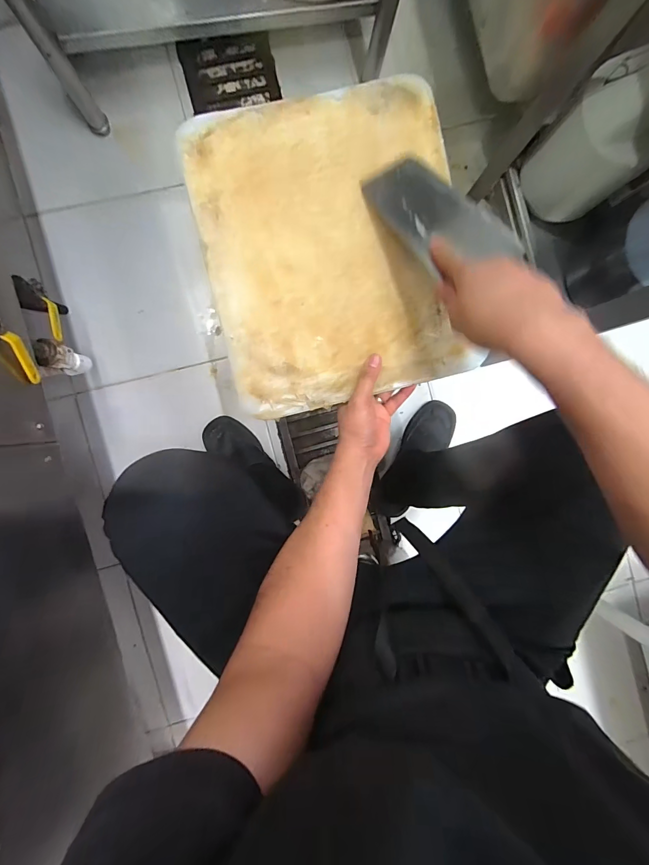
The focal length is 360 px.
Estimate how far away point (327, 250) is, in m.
0.45
